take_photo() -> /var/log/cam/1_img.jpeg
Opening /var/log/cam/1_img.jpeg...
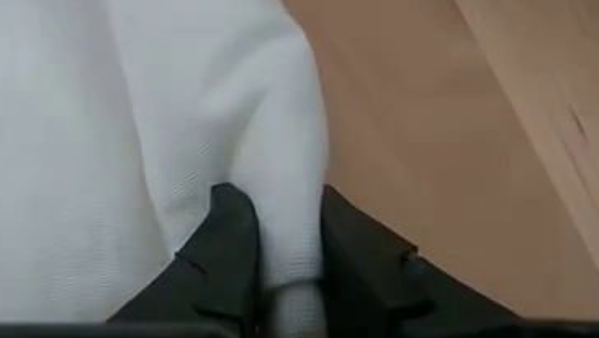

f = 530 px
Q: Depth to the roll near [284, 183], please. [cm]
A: 9.7 cm
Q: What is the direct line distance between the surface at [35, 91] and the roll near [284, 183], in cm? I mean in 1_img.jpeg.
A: 6.5 cm
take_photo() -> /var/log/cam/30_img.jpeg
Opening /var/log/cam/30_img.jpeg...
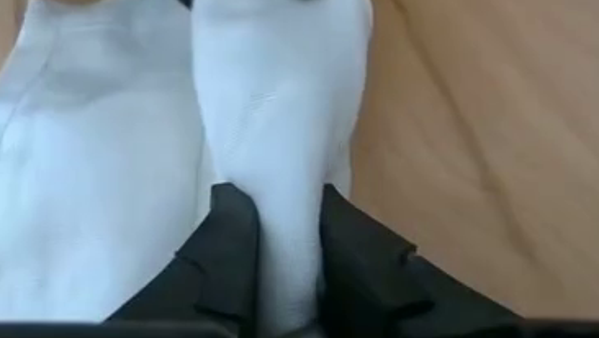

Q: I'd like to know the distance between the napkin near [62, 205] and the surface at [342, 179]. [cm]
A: 7.5 cm
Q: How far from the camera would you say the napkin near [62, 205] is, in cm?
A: 13.6 cm
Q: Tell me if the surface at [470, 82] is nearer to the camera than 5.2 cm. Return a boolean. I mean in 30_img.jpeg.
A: false
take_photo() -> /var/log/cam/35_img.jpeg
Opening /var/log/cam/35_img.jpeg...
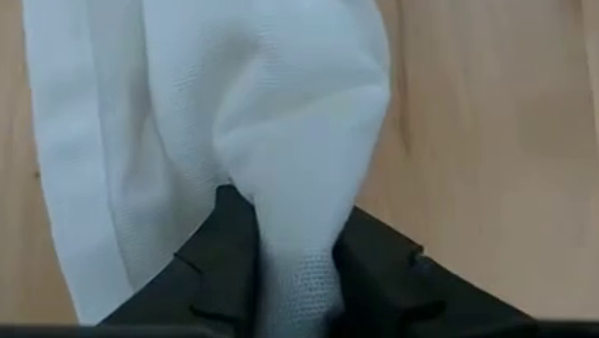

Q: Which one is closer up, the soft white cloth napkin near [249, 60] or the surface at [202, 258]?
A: the surface at [202, 258]
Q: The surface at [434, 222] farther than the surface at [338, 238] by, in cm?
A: 6.2 cm
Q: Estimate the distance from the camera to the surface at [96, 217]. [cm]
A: 10.0 cm
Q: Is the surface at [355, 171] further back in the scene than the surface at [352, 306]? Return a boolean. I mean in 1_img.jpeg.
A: true
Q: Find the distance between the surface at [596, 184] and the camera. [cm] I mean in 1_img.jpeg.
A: 12.9 cm
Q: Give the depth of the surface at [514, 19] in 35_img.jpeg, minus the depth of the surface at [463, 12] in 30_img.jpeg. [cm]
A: 3.1 cm
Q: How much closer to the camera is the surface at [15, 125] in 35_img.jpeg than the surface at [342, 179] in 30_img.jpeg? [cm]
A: 2.0 cm
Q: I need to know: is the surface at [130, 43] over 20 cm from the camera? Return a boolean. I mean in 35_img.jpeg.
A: false
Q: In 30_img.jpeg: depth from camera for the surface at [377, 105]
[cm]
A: 12.8 cm
